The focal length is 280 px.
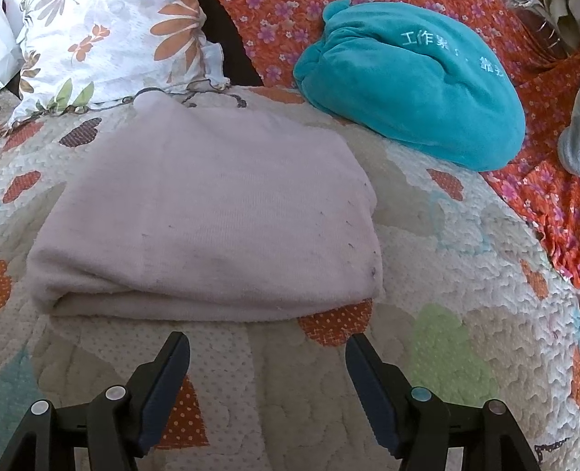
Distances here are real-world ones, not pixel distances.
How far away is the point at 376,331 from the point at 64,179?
1.093 feet

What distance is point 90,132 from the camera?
30.4 centimetres

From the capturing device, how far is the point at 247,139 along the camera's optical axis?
0.227 meters

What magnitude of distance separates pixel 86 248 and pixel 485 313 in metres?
0.294

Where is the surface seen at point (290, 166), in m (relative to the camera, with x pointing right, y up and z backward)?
(0.000, 0.049, -0.200)

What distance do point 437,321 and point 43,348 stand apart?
10.61 inches

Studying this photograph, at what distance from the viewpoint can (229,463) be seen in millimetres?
99

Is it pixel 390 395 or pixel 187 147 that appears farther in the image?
pixel 187 147

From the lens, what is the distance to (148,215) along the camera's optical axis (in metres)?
0.150

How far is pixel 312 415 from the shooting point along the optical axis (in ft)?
0.410

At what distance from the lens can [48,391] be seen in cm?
9.7

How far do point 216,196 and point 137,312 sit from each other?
0.083 metres

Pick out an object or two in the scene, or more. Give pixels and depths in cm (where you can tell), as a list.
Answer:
- flowered pillow (111,33)
- folded cloth (208,221): 15.3 cm

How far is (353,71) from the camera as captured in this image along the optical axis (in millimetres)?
315

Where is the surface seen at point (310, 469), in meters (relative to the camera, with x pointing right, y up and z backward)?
(0.013, -0.113, -0.103)

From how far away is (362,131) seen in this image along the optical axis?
36.2 centimetres

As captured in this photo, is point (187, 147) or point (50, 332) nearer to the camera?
point (50, 332)

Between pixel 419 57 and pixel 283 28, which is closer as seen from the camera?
pixel 419 57
